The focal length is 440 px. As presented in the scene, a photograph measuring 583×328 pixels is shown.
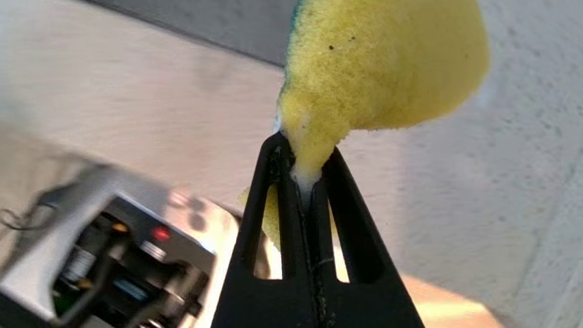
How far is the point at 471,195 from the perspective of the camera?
29.5 cm

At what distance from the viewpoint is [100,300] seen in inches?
39.60

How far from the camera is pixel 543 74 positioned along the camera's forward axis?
0.937 ft

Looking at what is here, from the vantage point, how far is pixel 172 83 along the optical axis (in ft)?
0.981

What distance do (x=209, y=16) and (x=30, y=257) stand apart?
0.803 m

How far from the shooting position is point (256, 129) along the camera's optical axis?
0.299 metres

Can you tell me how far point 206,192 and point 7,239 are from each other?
4.208 ft

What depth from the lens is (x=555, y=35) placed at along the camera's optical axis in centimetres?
28.3

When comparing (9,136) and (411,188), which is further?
(9,136)

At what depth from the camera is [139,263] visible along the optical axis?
1.023 metres

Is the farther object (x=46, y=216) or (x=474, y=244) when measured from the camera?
(x=46, y=216)

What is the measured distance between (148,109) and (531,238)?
0.270 meters

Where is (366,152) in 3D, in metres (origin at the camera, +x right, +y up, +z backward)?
(0.049, 0.008, -0.297)

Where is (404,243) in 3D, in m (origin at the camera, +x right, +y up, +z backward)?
(0.075, -0.053, -0.300)

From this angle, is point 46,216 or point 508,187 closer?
point 508,187

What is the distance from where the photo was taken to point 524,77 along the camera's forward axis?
0.940ft

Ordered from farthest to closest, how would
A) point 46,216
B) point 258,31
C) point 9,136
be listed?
1. point 9,136
2. point 46,216
3. point 258,31

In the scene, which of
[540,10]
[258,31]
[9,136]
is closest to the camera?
[540,10]

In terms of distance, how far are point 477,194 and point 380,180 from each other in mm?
63

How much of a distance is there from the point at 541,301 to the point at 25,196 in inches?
54.73

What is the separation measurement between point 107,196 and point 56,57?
2.493 feet

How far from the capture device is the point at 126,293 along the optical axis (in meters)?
1.018

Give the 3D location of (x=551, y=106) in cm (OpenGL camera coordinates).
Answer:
(16.2, 3.6, -28.7)
